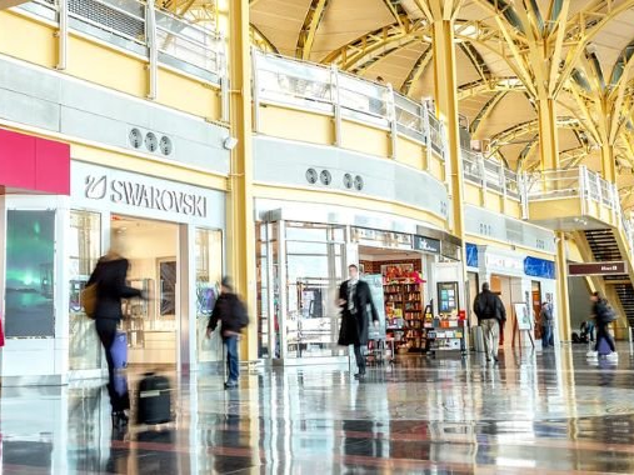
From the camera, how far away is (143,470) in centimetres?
433

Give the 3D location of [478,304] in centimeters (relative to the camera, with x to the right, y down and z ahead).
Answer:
(322, 134, 1664)

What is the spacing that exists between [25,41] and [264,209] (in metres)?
5.87

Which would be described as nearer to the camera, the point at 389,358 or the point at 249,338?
the point at 249,338

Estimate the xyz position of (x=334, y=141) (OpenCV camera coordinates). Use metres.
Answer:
(0.36, -2.01, 17.39)

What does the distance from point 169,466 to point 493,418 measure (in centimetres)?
307

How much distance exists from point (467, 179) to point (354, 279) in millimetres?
12856

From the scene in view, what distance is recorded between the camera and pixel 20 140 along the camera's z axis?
11376 millimetres

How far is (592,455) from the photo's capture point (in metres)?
4.60

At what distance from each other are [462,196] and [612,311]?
5.82m

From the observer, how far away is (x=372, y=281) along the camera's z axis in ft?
59.7

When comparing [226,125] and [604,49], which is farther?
[604,49]

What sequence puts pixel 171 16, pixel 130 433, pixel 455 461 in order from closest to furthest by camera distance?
1. pixel 455 461
2. pixel 130 433
3. pixel 171 16

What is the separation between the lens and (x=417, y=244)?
755 inches

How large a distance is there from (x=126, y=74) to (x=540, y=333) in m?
21.2

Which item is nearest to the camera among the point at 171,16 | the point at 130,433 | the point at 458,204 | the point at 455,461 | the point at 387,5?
the point at 455,461

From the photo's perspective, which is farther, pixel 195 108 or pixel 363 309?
pixel 195 108

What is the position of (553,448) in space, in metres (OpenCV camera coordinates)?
(1.39, 1.24, 4.91)

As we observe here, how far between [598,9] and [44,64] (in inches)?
1043

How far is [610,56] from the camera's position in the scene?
1528 inches

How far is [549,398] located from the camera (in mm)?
8307

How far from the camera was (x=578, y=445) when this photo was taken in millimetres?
4991

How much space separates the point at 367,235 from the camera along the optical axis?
58.3 ft
